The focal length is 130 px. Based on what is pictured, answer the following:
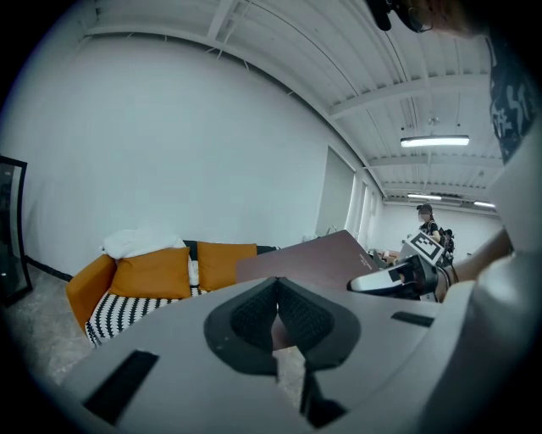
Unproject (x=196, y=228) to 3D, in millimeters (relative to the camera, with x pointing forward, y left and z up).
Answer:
(1010, 661, -107)

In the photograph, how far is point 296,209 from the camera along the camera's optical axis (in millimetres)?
1691

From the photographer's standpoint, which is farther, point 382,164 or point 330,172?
point 382,164

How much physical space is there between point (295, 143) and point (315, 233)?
142.1cm

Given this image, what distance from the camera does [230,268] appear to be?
3.183 ft

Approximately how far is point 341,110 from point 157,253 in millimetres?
2779

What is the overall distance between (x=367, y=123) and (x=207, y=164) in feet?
8.865

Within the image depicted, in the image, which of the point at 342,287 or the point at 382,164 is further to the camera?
the point at 382,164

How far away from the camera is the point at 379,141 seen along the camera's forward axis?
2.013 meters

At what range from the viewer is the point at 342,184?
2.593m

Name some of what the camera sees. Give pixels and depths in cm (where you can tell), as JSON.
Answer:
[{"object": "book", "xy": [310, 264], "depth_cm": 20.4}, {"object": "sofa", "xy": [144, 279]}]

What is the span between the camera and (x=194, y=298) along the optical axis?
0.071 meters

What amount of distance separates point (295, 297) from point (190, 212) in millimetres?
1146

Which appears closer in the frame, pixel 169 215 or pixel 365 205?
pixel 169 215

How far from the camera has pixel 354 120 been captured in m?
1.755

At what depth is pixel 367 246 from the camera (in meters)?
3.950

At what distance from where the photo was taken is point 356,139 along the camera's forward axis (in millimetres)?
2242

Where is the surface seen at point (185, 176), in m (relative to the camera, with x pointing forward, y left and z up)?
(0.927, 0.723, 0.330)
